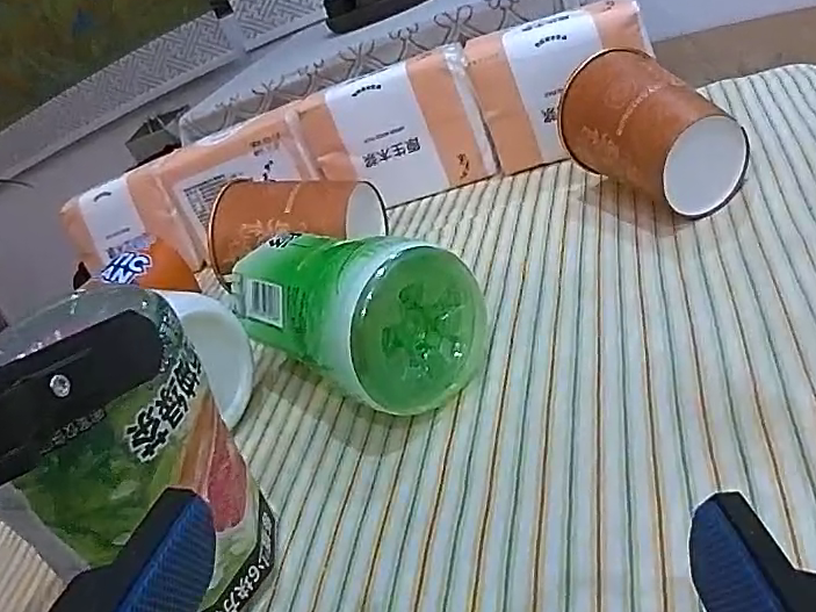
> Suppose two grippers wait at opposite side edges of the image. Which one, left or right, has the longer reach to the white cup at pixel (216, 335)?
right
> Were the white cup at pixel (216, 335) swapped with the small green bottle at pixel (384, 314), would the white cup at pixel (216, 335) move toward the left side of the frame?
no
